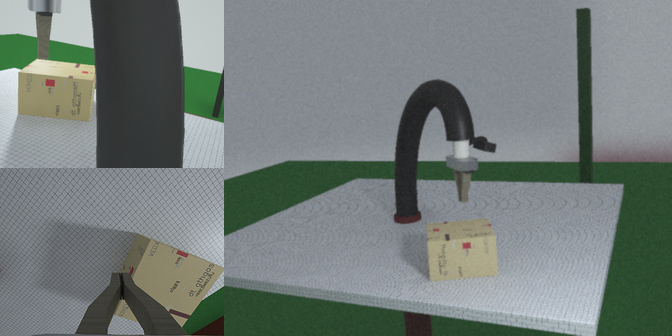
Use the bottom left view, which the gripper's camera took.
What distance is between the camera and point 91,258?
0.270 m

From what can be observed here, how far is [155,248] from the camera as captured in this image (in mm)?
163

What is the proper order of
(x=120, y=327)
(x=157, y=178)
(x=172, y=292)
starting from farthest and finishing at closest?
(x=120, y=327)
(x=157, y=178)
(x=172, y=292)

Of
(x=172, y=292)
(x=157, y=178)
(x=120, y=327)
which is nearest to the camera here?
(x=172, y=292)

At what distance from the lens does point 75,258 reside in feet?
0.887

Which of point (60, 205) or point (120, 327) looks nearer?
point (60, 205)

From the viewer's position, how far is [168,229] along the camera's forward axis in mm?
247

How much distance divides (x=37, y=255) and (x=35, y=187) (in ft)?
0.513

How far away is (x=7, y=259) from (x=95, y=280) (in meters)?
0.235

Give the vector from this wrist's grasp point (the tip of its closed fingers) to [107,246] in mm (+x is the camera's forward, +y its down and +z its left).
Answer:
(128, -47, 21)

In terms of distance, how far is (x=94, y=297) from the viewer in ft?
0.995

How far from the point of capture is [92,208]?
23.6 cm

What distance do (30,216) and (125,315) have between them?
0.973 ft

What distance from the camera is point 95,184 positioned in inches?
8.79

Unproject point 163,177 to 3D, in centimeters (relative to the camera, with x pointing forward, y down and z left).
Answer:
(21.8, -15.3, -10.7)

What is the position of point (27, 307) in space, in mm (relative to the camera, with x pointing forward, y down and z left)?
(317, 168, 253)

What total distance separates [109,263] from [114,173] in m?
0.202

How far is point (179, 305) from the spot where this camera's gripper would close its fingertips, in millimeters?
142

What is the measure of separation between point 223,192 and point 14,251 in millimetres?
502

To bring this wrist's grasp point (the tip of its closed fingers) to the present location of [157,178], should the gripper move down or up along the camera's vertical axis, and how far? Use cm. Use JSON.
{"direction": "up", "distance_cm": 18.7}

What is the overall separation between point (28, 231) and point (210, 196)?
418mm

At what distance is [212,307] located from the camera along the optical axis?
1.153m

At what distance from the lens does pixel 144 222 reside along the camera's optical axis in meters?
0.244

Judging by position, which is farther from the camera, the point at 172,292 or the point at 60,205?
the point at 60,205

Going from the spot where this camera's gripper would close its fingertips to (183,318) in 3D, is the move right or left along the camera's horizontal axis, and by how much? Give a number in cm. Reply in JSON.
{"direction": "right", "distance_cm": 12.5}

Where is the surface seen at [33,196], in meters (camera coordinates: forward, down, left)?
(0.231, -0.122, 0.172)
